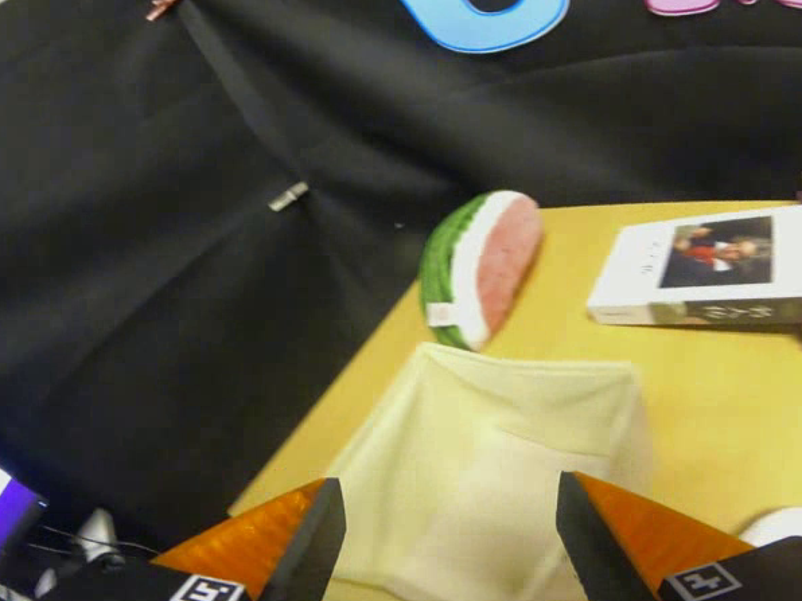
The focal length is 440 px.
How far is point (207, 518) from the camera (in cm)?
83.8
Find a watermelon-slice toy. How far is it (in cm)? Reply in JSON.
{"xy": [481, 268], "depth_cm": 57.4}
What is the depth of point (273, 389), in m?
0.98
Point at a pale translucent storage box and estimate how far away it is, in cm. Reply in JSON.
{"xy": [490, 476], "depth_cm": 42.2}
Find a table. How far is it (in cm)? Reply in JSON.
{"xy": [787, 409], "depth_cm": 31.7}
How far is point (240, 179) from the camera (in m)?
0.96
